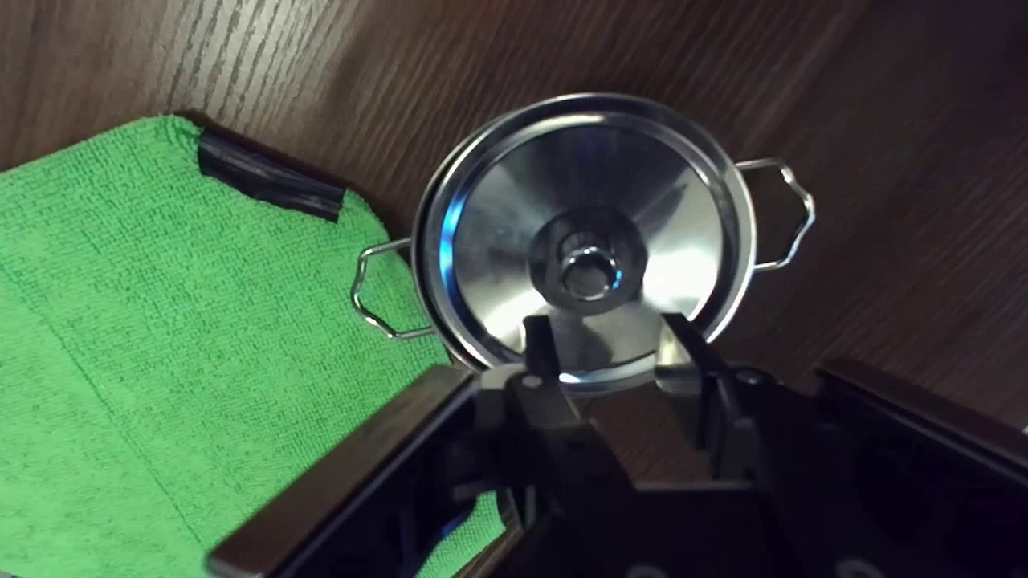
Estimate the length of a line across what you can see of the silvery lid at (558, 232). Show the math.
Real size ~ 10.1 cm
Opposite edges: (435, 173), (733, 316)
Size in the image = sqrt((733 - 435)**2 + (316 - 173)**2) = 331 px
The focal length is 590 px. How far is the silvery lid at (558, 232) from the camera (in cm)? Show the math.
Depth = focal length * real size / size in the image = 590 * 10.1 / 331 = 18.0 cm
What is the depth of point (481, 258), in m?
0.183
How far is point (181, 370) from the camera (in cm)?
24.2
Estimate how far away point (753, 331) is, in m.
0.222
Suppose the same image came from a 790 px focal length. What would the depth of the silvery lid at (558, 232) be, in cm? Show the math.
Depth = focal length * real size / size in the image = 790 * 10.1 / 331 = 24.1 cm
